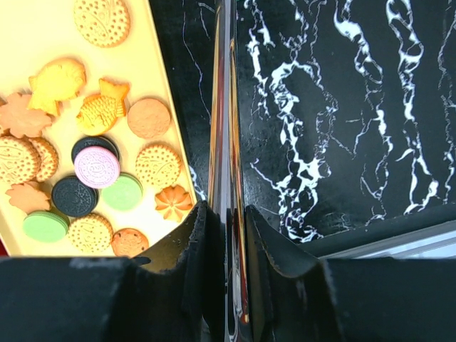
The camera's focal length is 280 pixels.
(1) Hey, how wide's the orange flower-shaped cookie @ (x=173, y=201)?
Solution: 0.037 meters
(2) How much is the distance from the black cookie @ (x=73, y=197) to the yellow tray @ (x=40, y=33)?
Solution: 0.162 meters
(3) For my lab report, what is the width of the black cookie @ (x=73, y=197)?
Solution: 0.045 meters
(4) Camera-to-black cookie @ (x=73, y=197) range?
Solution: 0.296 meters
